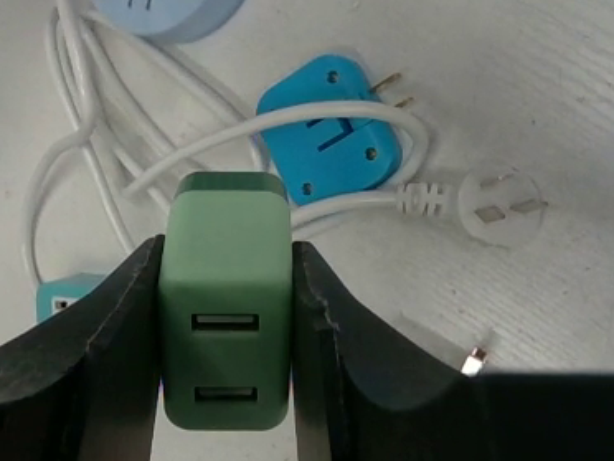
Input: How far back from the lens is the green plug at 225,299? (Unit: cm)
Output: 12.1 cm
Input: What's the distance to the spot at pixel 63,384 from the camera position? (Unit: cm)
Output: 7.0 cm
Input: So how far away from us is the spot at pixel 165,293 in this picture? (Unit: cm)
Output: 12.0 cm
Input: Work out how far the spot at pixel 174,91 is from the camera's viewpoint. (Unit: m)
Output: 0.357 m
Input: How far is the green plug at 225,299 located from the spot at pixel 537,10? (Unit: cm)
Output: 21.3 cm
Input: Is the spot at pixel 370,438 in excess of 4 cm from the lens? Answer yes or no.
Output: yes
